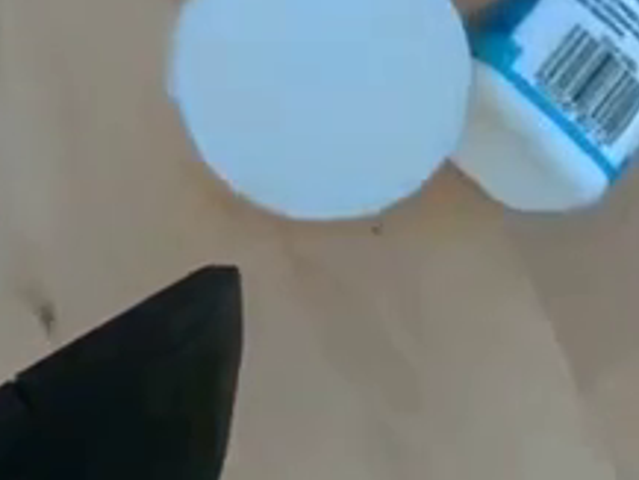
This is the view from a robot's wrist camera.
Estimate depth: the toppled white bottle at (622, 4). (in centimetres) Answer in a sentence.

In this image, the depth of the toppled white bottle at (622, 4) is roughly 17.8 centimetres.

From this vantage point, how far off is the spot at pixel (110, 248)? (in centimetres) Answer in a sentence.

The range from the camera to the spot at pixel (110, 248) is 21.2 centimetres.

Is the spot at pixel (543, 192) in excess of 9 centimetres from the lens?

Yes.

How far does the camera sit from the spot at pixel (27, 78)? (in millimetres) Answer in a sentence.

From where the picture was taken, the spot at pixel (27, 78) is about 212 millimetres away.

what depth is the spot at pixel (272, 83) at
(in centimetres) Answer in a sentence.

Looking through the camera, the spot at pixel (272, 83) is about 15.3 centimetres away.

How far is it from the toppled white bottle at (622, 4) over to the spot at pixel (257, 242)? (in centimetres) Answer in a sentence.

Between the toppled white bottle at (622, 4) and the spot at pixel (257, 242), the distance is 9.4 centimetres.

